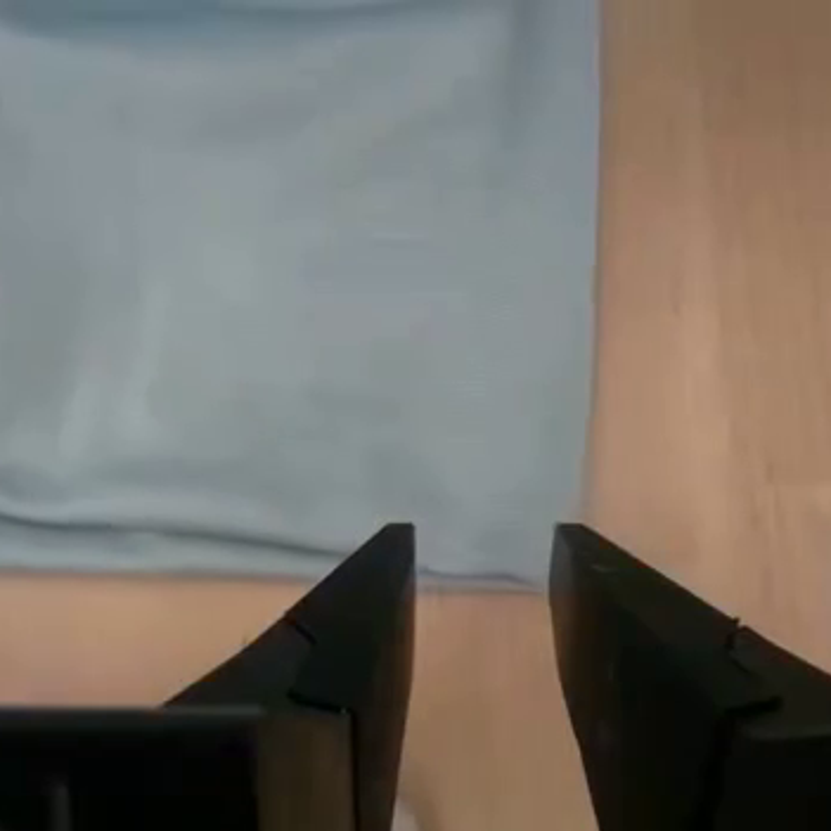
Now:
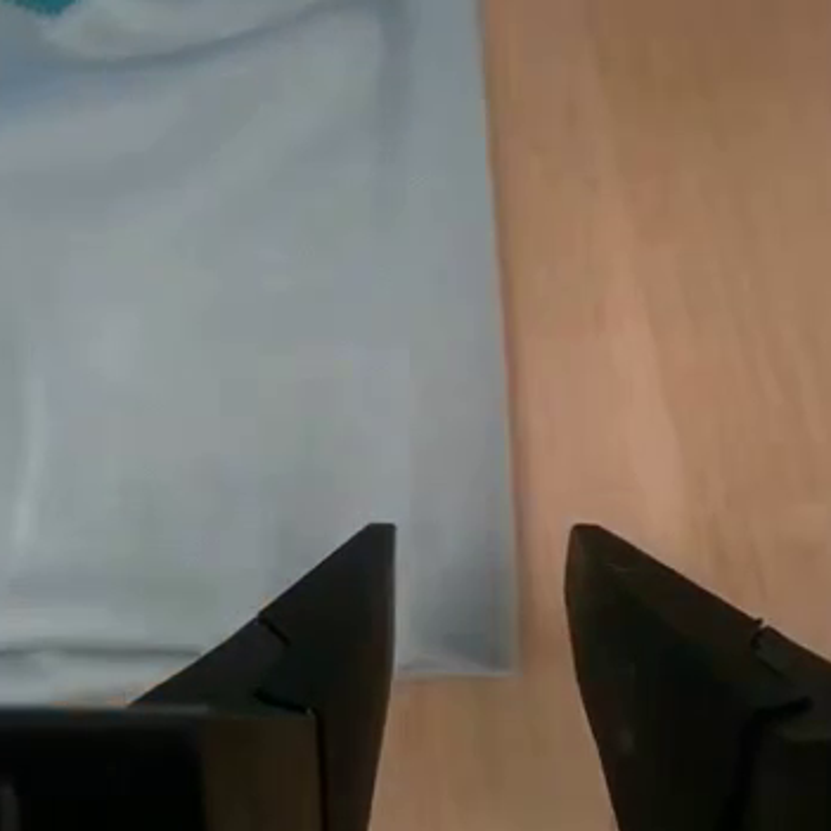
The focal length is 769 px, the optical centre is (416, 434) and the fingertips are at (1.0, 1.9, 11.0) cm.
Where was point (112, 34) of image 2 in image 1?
out of view
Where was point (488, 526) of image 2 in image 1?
[558, 469]
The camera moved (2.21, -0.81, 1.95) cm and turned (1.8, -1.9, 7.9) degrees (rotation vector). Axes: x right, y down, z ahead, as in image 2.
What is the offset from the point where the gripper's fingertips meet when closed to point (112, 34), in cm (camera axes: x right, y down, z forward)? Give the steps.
Match in image 1: out of view, so can't triangulate
Depth by eye ≈ 17.6 cm
Right of the camera ≈ -7.0 cm
Down from the camera ≈ -9.3 cm
Offset = (right, down, depth) - fingertips = (-7.0, -9.3, 17.6) - (1.0, 1.9, 11.0) = (-8.0, -11.2, 6.6) cm
Would closing now pinch that exact spot? no
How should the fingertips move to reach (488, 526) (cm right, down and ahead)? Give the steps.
Match in image 1: (558, 469)
Lens distortion: small
Corrected for the turn = (558, 469) rotated by (-1.8, 1.9, -7.9) degrees = (590, 472)
Disparity in x = 590 - 488 = 102 px
Pixels from centre = 590 - 416 = 174 px
Depth = (focal length * move right - pixels from centre * move ahead) / disparity = (769 * 2.21 - 174 * 1.95) / 102 = (1699.49 - 339.3) / 102 = 1360.19 / 102 = 13.3 cm
Right of the camera = (x - centre x) * depth / focal length = (488 - 416) * 13.3 / 769 = 1.2 cm
Down from the camera = (y - centre y) * depth / focal length = (526 - 434) * 13.3 / 769 = 1.6 cm
Offset = (right, down, depth) - fingertips = (1.2, 1.6, 13.3) - (1.0, 1.9, 11.0) = (0.2, -0.3, 2.3) cm
Would closing now pinch that exact spot? no
